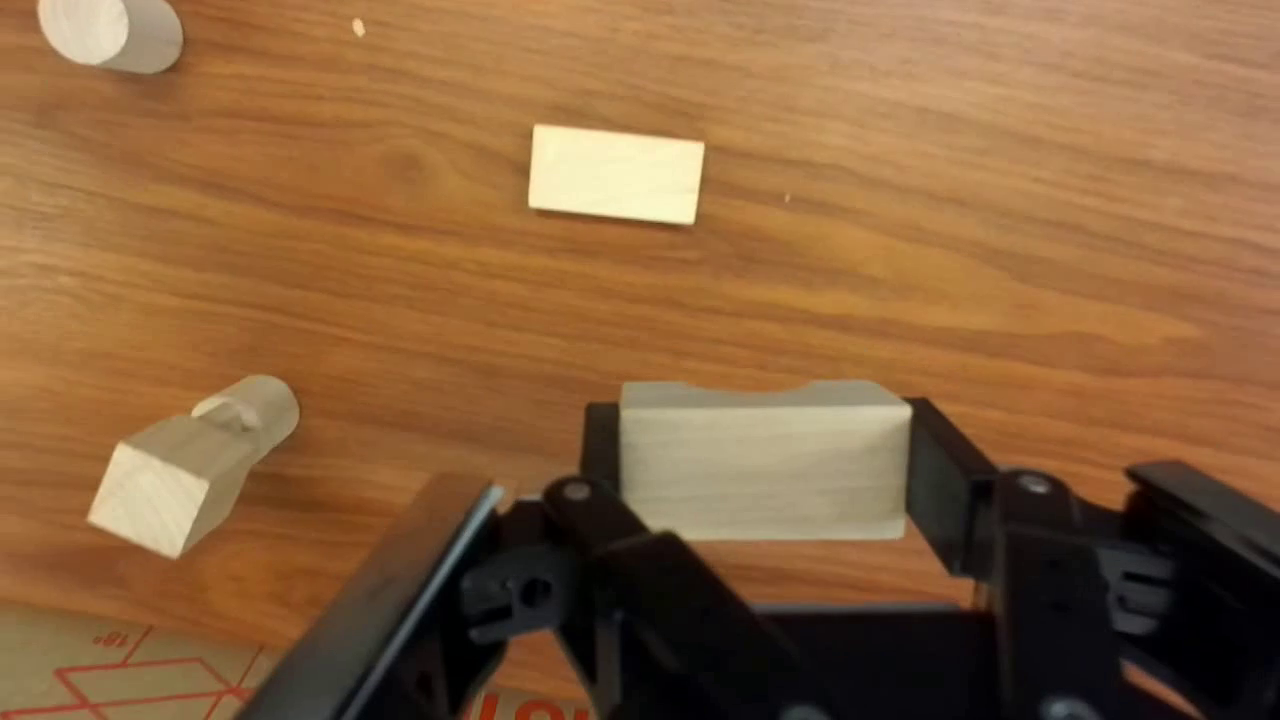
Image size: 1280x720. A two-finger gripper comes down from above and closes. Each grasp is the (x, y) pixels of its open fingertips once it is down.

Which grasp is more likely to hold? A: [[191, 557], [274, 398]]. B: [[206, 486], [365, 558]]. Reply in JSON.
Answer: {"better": "A", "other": "finger_hits_object"}

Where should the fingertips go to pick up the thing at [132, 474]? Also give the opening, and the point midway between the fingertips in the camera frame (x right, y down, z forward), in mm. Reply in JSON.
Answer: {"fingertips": [[121, 420], [282, 522]], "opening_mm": 61, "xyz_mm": [-147, 37, 246]}

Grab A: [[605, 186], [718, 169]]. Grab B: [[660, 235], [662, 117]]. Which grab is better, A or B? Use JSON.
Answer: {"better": "B", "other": "finger_hits_object"}

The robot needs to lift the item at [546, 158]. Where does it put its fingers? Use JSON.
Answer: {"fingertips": [[613, 244], [624, 103]]}

